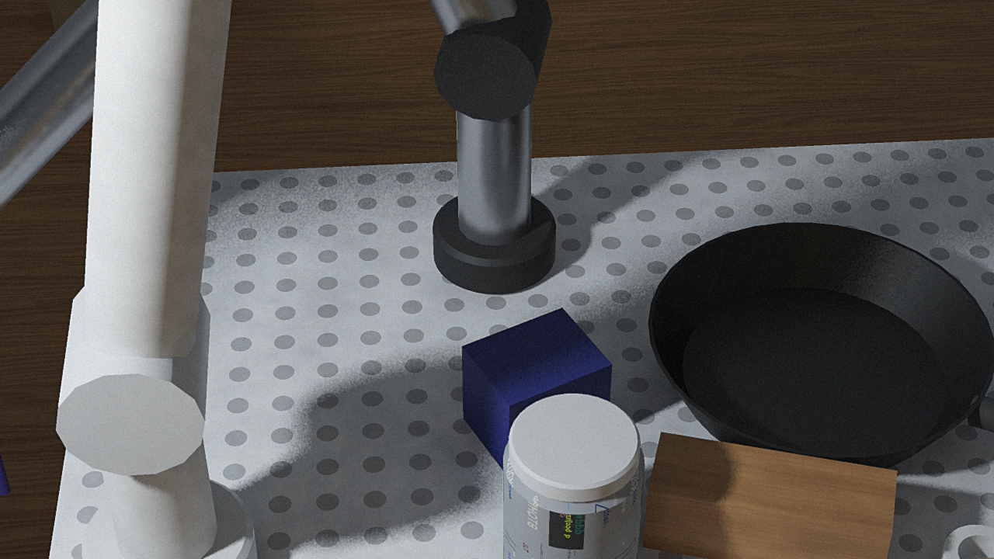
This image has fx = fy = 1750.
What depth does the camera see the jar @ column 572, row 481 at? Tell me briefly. That's 1.02 m.
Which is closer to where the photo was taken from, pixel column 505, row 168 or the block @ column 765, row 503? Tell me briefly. The closer one is the block @ column 765, row 503.
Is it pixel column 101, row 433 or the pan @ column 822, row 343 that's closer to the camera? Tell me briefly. The nearer one is pixel column 101, row 433.
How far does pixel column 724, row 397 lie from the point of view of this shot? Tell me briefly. I'd estimate 1.23 m.
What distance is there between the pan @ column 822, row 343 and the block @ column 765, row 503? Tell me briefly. Best guess: 0.22 m.
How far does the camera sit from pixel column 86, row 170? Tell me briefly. 2.68 m from the camera.
